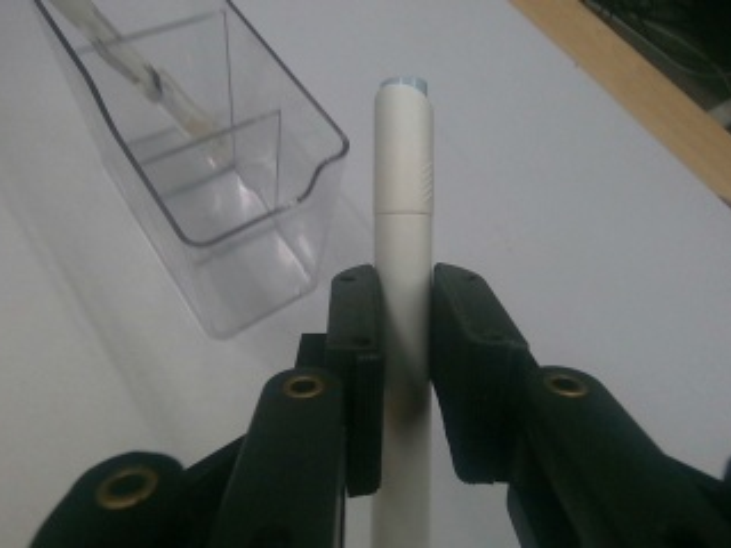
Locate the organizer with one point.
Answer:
(316, 160)

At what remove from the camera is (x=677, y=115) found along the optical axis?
398 millimetres

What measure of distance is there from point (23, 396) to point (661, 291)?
330 mm

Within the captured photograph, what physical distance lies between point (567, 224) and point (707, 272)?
91mm

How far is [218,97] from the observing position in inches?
8.55

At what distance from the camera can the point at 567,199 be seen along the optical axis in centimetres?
31.3

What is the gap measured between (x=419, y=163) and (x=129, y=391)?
178 mm

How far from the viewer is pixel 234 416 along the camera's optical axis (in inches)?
8.42

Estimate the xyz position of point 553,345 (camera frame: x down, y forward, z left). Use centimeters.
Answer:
(3.8, 26.3, -9.8)

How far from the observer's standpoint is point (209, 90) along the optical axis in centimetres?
21.3

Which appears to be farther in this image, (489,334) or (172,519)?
(489,334)

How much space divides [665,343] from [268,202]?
230 mm

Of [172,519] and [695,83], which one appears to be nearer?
[172,519]

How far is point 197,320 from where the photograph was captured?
230 millimetres

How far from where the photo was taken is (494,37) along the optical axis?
37.4cm

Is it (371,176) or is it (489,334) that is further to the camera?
(371,176)

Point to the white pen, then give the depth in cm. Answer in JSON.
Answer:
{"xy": [403, 181], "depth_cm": 8.8}

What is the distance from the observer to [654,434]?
25.1 cm

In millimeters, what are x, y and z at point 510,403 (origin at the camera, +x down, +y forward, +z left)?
(19, 73, -21)
